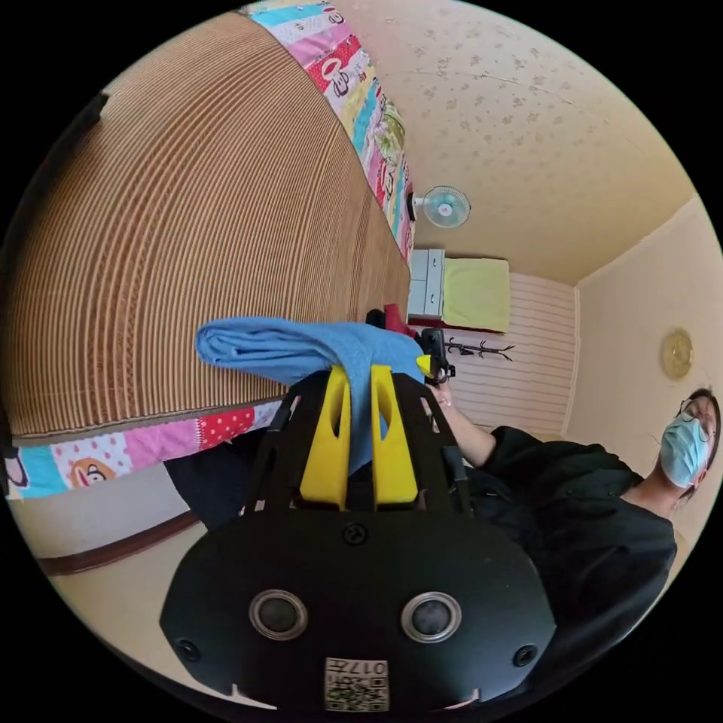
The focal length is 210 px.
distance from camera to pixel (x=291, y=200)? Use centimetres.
29.2 centimetres

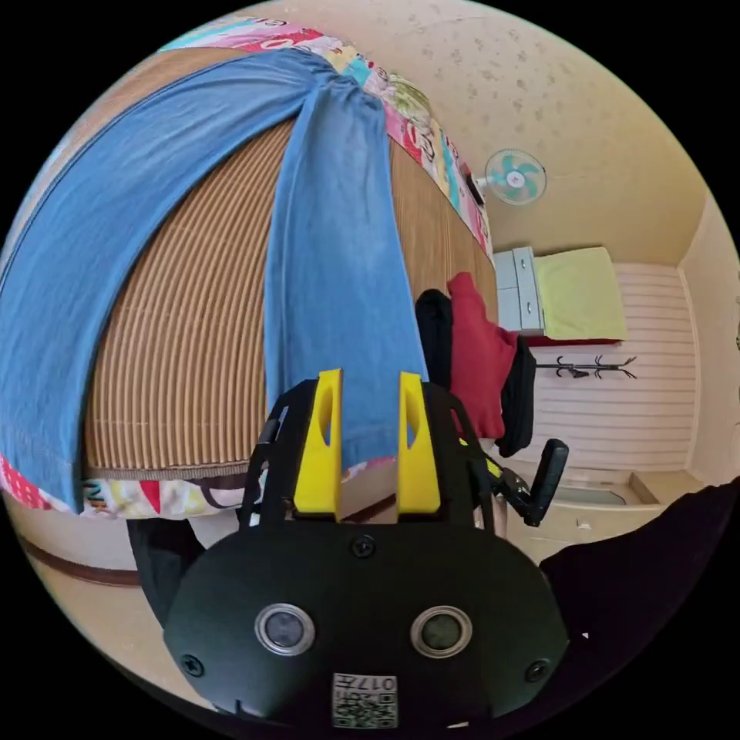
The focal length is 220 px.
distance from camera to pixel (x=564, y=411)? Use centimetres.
149.9 centimetres

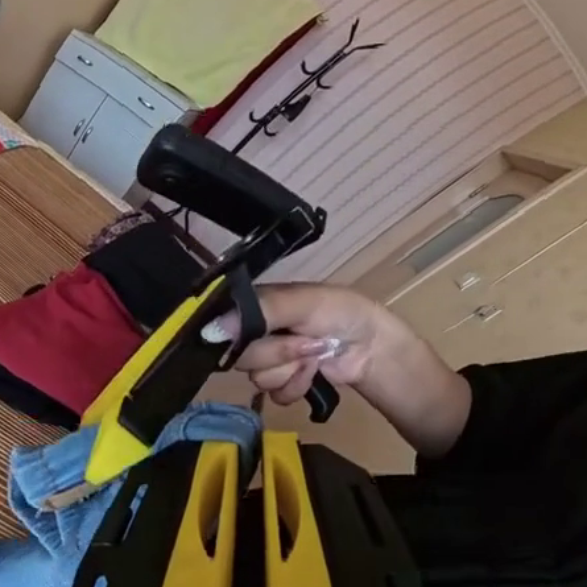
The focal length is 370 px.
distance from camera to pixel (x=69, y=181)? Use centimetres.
89.7 centimetres

